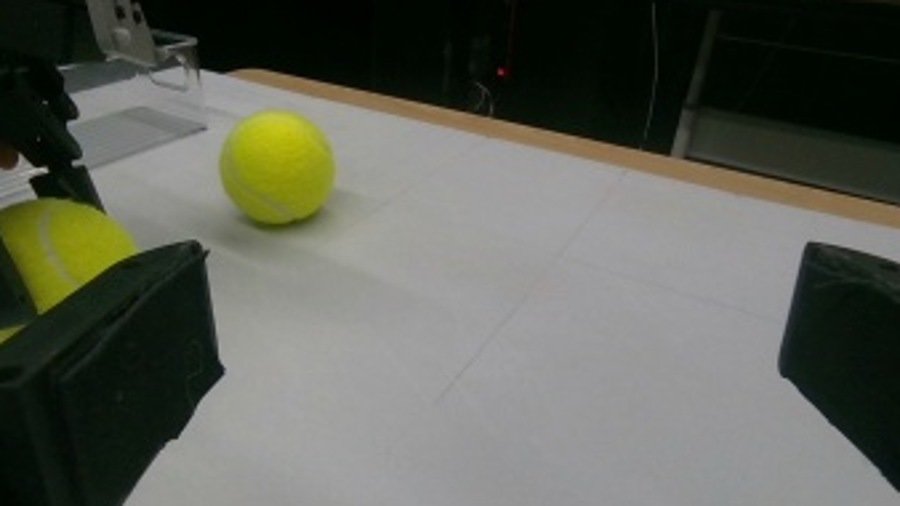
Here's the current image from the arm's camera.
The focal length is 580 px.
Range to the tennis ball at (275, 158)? The tennis ball at (275, 158) sits about 12.4 inches away.
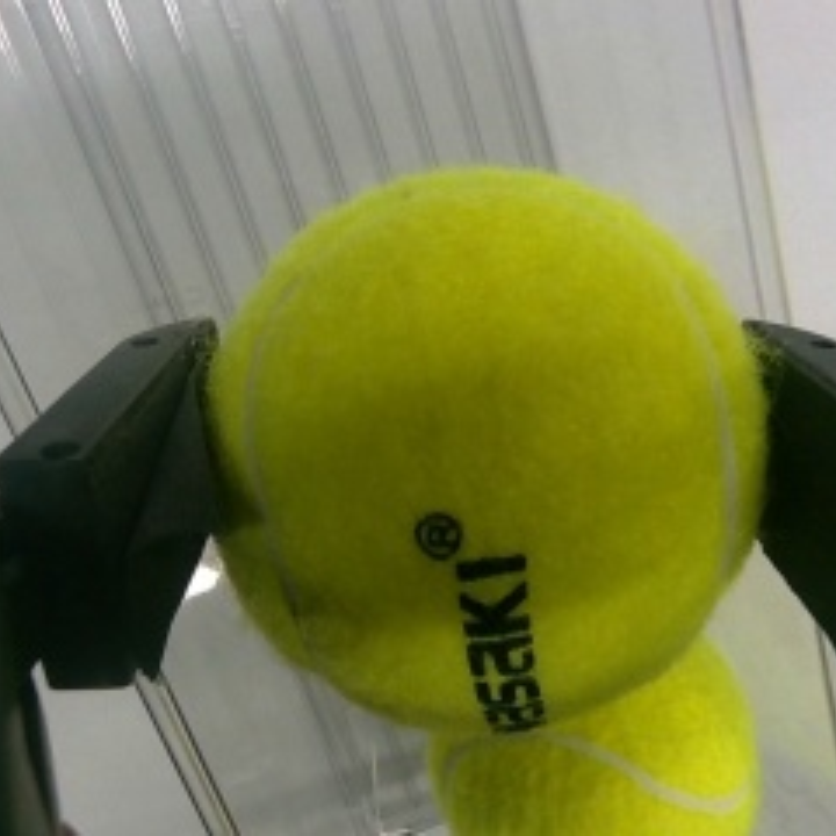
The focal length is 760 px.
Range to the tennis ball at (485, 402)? The tennis ball at (485, 402) sits about 2.8 inches away.
